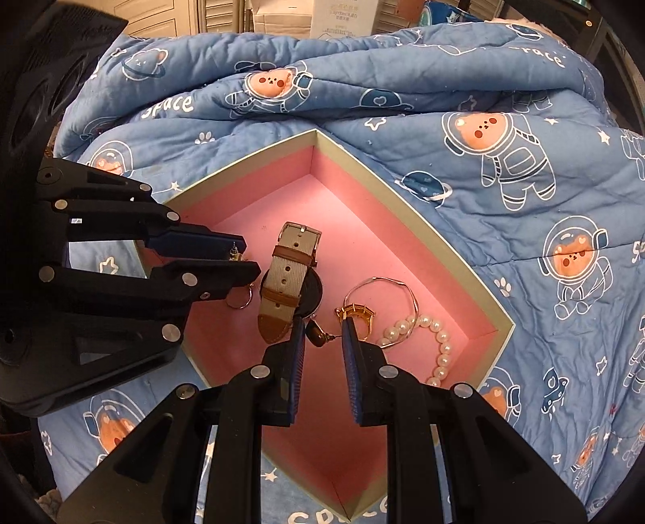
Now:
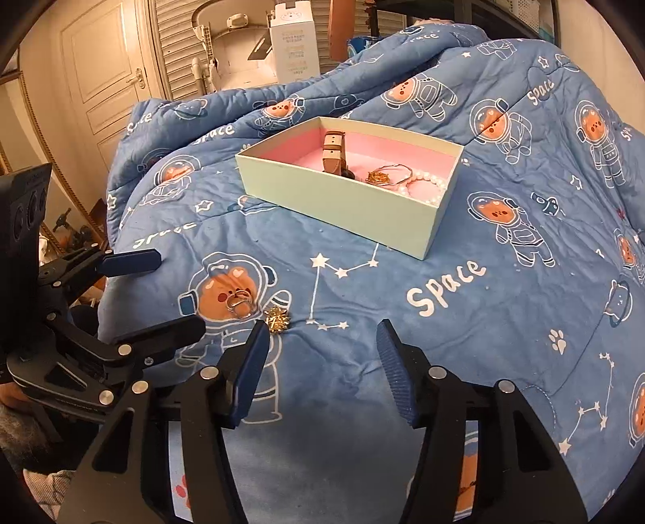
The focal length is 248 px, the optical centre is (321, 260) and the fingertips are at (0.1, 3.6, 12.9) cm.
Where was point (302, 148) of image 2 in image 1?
[272, 182]
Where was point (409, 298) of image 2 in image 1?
[291, 518]
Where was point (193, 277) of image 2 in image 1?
[92, 398]
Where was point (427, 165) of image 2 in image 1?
[446, 307]
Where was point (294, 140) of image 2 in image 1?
[261, 171]
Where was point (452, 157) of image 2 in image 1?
[488, 325]
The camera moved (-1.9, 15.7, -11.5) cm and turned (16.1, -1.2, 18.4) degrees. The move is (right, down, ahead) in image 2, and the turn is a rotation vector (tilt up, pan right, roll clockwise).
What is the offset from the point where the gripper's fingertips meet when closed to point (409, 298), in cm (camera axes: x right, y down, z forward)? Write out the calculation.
Match in image 1: (291, 518)
Lens distortion: too large to triangulate
Estimated depth ≈ 15.6 cm
Right of the camera ≈ 5.8 cm
Down from the camera ≈ 2.5 cm
Offset = (right, down, depth) - fingertips = (5.8, 2.5, 15.6) - (0.1, 3.6, 12.9) = (5.7, -1.1, 2.7) cm
Between the fingers? no
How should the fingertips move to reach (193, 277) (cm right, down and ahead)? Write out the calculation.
Match in image 1: (92, 398)
Lens distortion: too large to triangulate
Estimated depth ≈ 17.7 cm
Right of the camera ≈ -10.2 cm
Down from the camera ≈ 1.4 cm
Offset = (right, down, depth) - fingertips = (-10.2, 1.4, 17.7) - (0.1, 3.6, 12.9) = (-10.3, -2.2, 4.8) cm
Between the fingers? no
